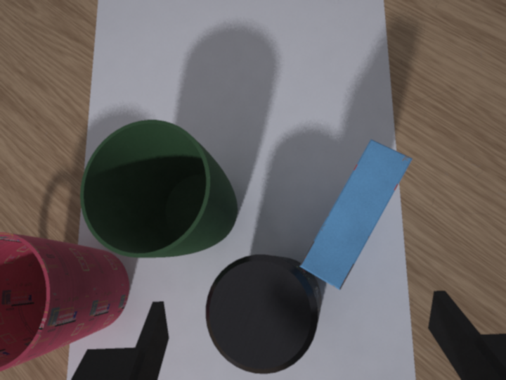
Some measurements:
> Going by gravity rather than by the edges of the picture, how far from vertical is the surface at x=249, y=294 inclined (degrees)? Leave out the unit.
90
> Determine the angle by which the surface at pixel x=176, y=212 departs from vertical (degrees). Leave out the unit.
90
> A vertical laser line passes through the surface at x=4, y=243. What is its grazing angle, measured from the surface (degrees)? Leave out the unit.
3
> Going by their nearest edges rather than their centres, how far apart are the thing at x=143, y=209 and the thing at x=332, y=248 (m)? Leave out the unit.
0.072
